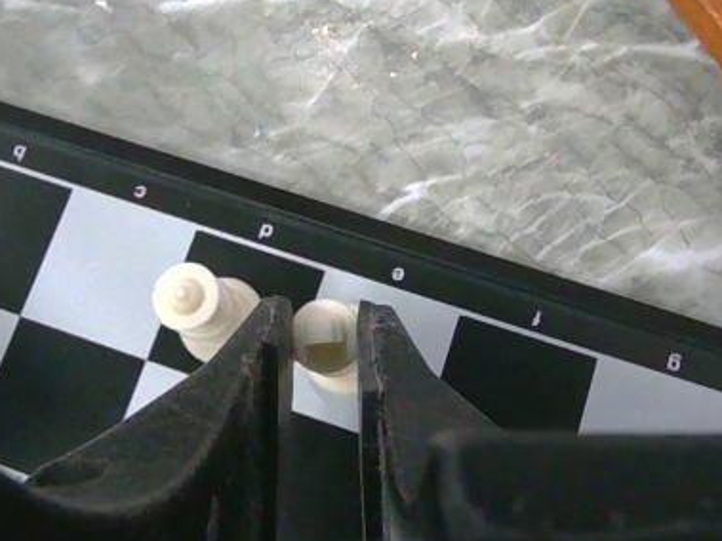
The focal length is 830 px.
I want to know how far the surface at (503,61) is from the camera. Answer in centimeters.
Maybe 21.3 centimeters.
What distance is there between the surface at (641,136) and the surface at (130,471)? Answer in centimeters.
About 17.1 centimeters apart.
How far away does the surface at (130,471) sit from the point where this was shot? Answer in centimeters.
I'd estimate 7.3 centimeters.
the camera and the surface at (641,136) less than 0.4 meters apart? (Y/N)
Y
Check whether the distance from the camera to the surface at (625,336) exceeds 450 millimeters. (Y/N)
N
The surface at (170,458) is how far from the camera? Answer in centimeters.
The surface at (170,458) sits about 7.9 centimeters away.
